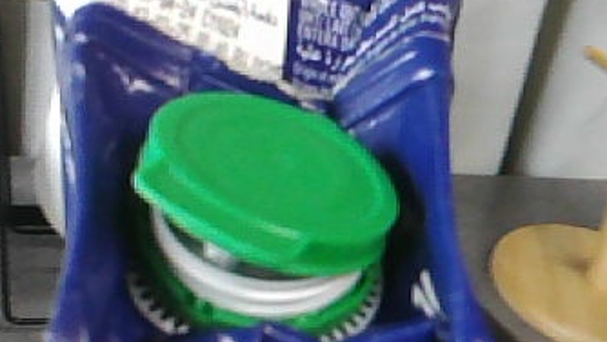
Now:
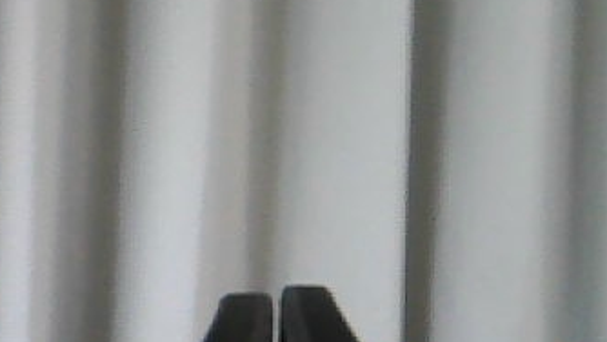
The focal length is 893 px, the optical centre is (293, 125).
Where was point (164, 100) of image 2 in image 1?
out of view
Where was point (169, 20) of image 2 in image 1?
out of view
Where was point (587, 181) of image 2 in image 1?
out of view
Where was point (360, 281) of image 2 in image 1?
out of view
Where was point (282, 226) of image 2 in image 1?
out of view
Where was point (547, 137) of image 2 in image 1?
out of view
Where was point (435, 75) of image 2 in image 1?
out of view
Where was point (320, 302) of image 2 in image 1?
on the gripper
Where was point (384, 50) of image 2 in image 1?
out of view
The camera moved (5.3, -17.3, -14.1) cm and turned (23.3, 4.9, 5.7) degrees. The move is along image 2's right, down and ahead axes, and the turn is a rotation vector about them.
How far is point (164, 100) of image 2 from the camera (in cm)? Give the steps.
In image 1: out of view, so can't triangulate
Estimated depth ≈ 66.3 cm
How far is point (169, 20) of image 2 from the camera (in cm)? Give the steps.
In image 1: out of view, so can't triangulate
Estimated depth ≈ 66.5 cm
